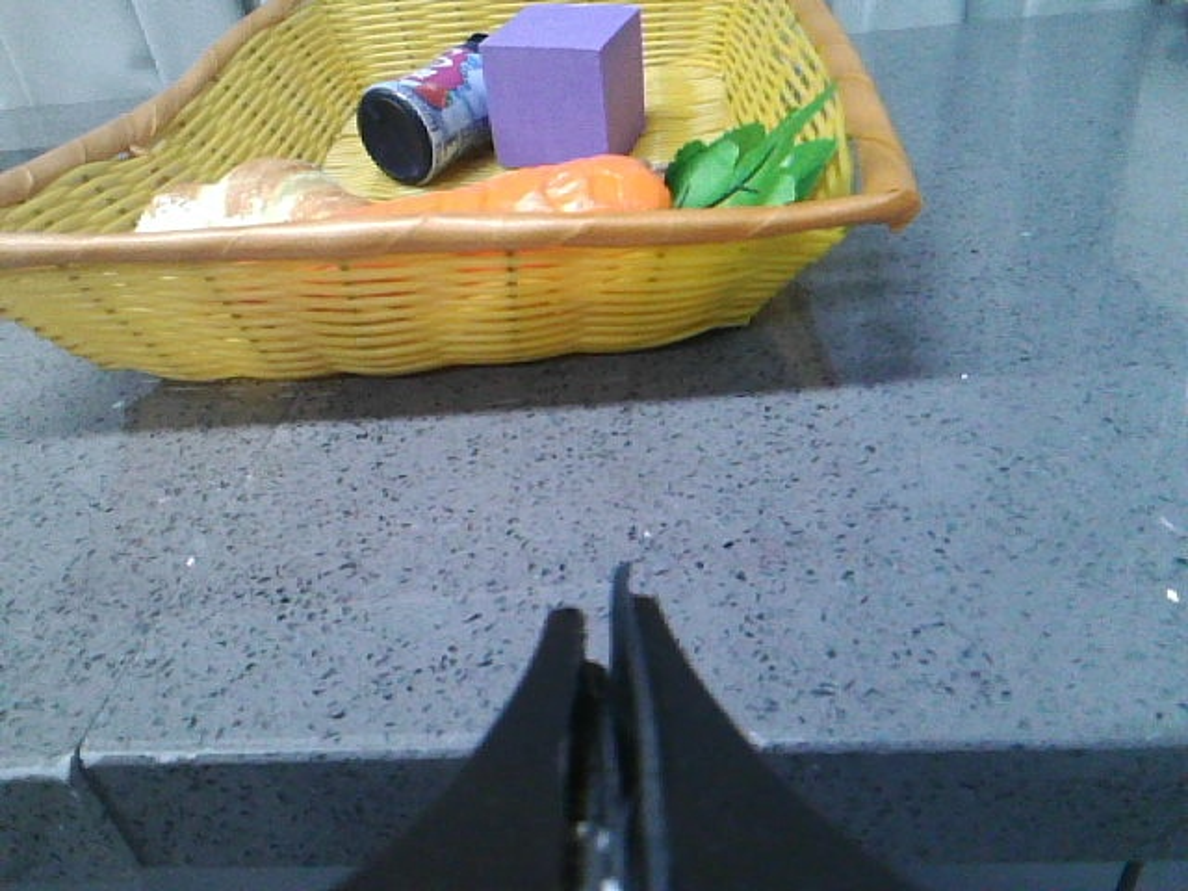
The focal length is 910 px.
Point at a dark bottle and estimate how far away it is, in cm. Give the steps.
Location: (416, 127)
Edges: (366, 150), (485, 91)
Size in the image = √((485 − 366)² + (150 − 91)²) = 133 px
Physical size ≈ 6.5 cm
Depth = focal length × physical size ÷ size in the image = 910 × 6.5 ÷ 133 = 44.5 cm
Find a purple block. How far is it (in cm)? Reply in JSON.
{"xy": [565, 80], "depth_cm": 41.4}
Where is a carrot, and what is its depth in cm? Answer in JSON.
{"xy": [531, 192], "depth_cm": 26.3}
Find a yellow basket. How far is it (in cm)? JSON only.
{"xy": [466, 297], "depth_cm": 26.1}
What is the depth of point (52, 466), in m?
0.28
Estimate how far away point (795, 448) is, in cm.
25.0
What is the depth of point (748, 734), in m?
0.17
